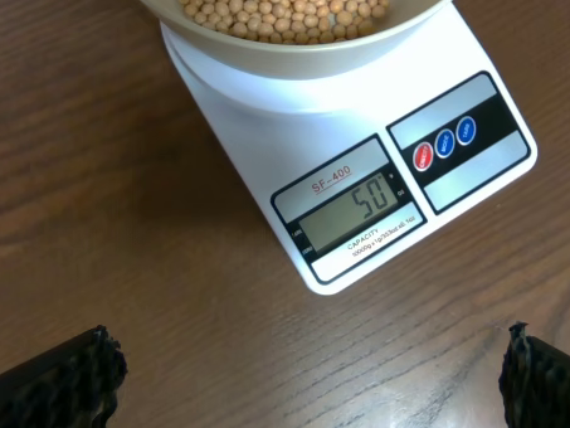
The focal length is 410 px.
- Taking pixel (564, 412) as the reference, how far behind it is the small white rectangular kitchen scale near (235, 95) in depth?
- 0.13 metres
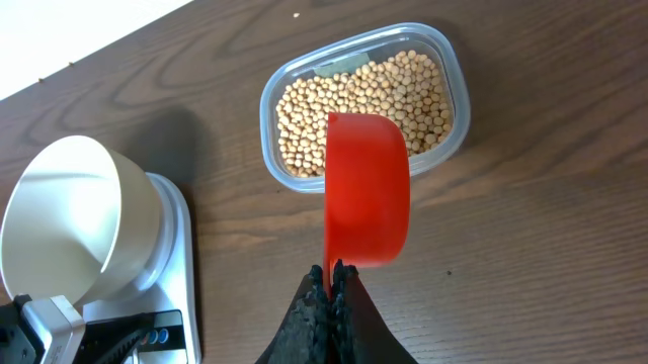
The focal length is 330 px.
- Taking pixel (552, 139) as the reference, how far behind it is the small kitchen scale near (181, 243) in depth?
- 0.08 metres
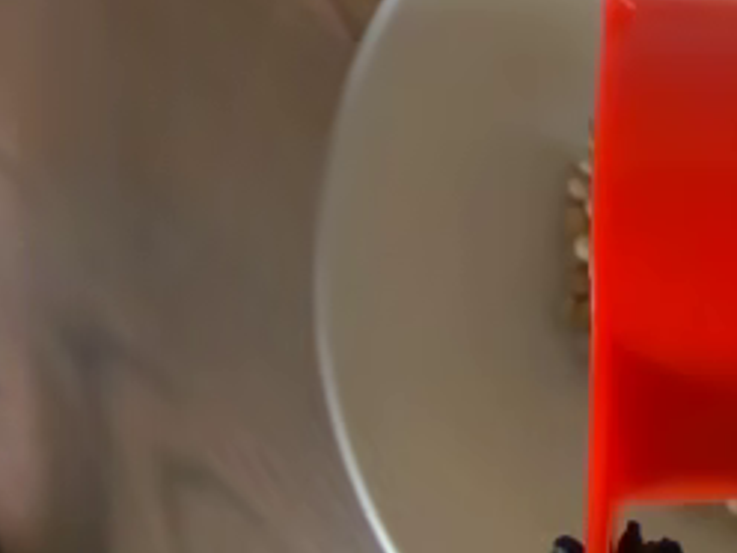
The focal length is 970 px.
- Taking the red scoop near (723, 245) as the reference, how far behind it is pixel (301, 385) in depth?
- 0.30 metres
